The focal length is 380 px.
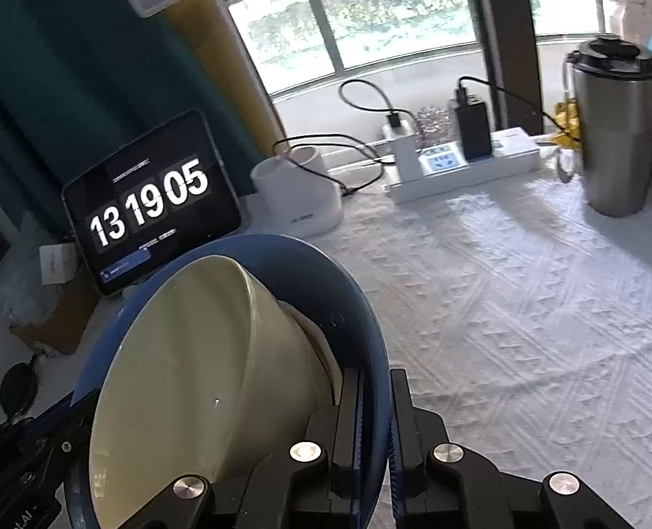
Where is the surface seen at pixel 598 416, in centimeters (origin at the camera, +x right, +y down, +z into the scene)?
(17.7, 10.0, 18.5)

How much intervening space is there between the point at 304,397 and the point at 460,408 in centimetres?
17.6

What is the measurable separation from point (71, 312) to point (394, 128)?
49.4 cm

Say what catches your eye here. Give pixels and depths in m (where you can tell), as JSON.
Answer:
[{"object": "cream bowl", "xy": [203, 368]}, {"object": "steel tumbler", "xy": [616, 130], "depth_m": 0.236}, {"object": "power strip", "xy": [459, 166], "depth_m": 0.397}, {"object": "tablet clock", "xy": [152, 202], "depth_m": 0.467}]

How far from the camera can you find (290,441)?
0.309ft

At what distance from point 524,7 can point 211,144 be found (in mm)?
469

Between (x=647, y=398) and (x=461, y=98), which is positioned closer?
(x=647, y=398)

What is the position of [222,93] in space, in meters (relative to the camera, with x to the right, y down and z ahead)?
(-0.134, -0.215, 0.430)

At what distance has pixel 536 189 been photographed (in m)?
0.360

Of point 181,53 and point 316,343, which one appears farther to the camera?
point 181,53

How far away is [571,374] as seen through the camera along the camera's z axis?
215 mm

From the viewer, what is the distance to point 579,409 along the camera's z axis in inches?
7.68

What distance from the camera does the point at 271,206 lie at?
0.465 m

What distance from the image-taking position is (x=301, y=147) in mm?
462

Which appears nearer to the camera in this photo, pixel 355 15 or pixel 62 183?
pixel 62 183

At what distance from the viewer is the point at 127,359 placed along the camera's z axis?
157mm

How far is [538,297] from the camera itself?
27.1 centimetres

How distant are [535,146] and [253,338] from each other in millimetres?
415
